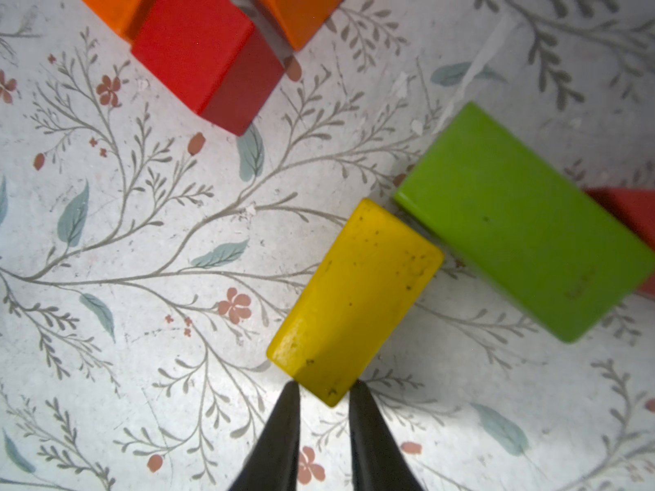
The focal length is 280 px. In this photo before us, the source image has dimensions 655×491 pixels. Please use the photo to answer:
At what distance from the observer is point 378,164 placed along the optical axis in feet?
0.34

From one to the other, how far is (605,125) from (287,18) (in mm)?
109

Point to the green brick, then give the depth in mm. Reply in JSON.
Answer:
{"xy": [520, 220], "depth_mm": 72}

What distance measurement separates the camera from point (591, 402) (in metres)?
0.10

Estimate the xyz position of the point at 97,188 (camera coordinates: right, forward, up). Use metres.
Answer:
(-0.106, 0.126, 0.024)

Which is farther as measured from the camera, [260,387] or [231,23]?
[260,387]

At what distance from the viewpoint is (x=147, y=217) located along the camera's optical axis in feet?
0.41

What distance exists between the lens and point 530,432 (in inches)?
4.19

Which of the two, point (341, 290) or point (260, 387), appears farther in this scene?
point (260, 387)

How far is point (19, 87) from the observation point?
12.7 cm

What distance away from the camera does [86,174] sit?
12.6 centimetres

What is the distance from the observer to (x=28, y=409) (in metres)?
0.15

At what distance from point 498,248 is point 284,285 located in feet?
0.26

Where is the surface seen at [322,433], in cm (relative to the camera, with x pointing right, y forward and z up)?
(-0.2, 12.2, -7.6)

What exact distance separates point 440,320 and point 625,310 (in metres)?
0.06

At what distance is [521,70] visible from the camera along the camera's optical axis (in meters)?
0.09

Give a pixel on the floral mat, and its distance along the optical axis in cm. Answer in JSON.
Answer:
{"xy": [116, 339], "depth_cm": 13.4}

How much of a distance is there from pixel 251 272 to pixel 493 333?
98 millimetres

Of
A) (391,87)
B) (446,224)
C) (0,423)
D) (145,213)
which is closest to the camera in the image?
(446,224)

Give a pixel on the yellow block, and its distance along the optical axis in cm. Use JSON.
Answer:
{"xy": [355, 298], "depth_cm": 8.2}
